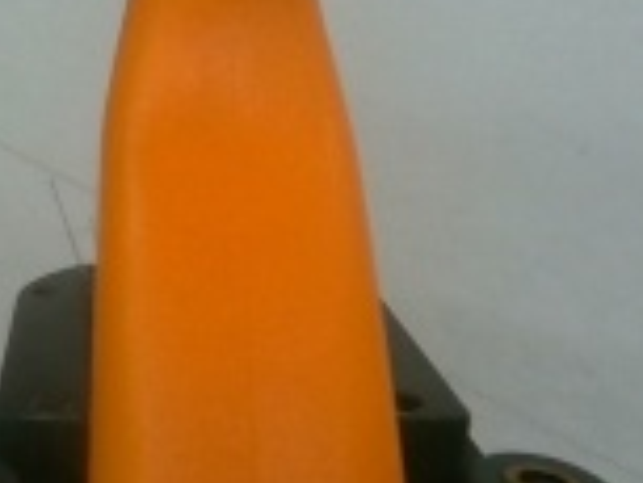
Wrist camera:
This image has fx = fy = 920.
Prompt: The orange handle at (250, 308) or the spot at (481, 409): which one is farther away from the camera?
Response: The spot at (481, 409).

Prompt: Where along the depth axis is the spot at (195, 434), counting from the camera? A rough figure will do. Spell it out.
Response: Seven centimetres.

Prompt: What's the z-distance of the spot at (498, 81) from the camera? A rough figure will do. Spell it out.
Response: Twenty-three centimetres.

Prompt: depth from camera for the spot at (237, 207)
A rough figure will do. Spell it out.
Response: Eight centimetres.

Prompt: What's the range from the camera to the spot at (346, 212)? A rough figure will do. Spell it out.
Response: Nine centimetres.

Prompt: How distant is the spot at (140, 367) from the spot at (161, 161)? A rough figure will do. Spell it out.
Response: Two centimetres.

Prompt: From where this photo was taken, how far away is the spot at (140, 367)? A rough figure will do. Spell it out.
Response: Seven centimetres.

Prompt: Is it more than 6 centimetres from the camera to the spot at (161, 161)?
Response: Yep.

